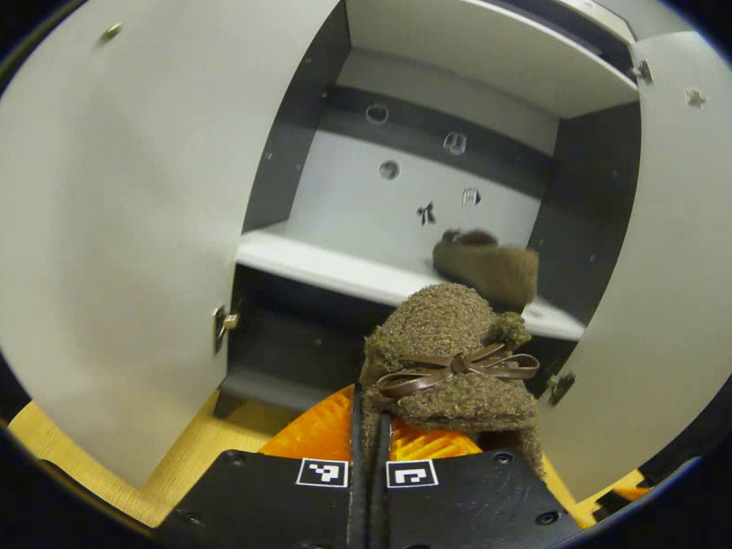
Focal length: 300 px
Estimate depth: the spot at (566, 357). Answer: 35.3 centimeters
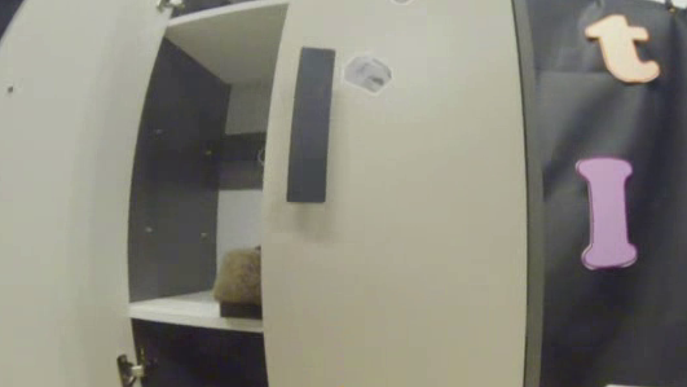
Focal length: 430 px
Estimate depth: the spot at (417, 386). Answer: 34.2 centimeters
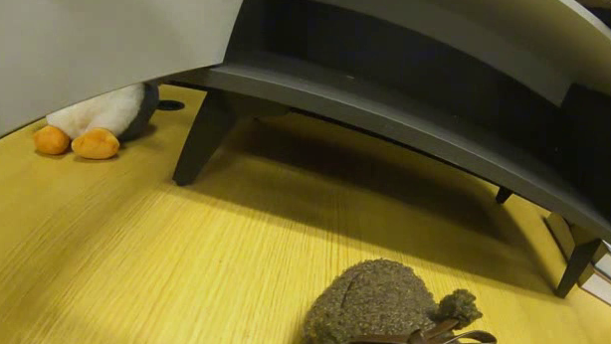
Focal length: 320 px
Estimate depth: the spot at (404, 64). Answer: 46.6 centimeters
